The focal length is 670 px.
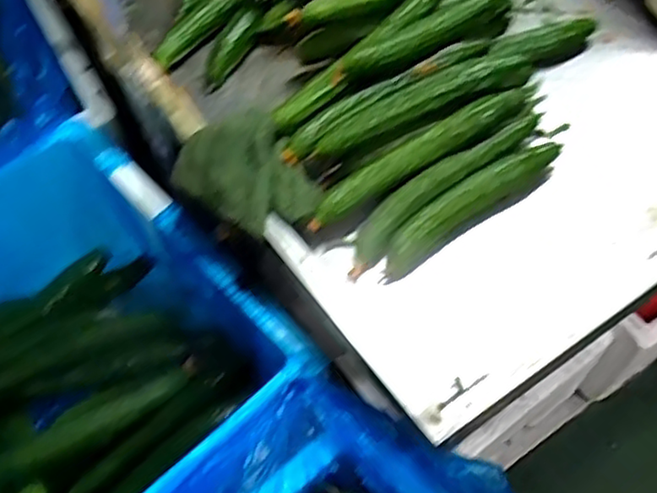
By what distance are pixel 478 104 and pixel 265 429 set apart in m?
0.362

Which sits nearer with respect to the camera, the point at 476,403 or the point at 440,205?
the point at 476,403

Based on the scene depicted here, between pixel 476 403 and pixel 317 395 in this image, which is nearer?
pixel 476 403

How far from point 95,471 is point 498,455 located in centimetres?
67.7

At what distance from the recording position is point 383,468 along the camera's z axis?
1.833 ft

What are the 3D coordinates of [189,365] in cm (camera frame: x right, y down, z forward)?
(-16.5, 14.2, 79.5)

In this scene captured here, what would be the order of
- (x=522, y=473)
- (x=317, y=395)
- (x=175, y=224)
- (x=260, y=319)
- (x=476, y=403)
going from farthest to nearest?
(x=522, y=473) > (x=175, y=224) > (x=260, y=319) > (x=317, y=395) > (x=476, y=403)

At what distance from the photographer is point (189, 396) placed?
0.779m

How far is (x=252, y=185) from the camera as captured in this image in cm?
63.1

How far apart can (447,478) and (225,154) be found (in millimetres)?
356

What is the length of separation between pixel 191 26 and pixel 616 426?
3.662 ft

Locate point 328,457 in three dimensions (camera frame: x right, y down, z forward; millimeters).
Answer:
(0, 181, 575)

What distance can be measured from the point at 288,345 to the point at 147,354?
0.229 metres

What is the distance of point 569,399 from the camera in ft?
3.816

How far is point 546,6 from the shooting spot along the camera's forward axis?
2.696ft

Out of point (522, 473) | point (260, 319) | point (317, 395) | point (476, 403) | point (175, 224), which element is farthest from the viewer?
point (522, 473)

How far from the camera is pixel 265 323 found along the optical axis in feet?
2.127

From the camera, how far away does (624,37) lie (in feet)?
2.582

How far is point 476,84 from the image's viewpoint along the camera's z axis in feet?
2.232

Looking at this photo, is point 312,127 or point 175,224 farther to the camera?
point 175,224

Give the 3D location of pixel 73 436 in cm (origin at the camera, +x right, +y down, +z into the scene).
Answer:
(-27.3, 20.3, 71.7)

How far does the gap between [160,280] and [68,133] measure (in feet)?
0.706

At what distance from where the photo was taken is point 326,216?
0.616m
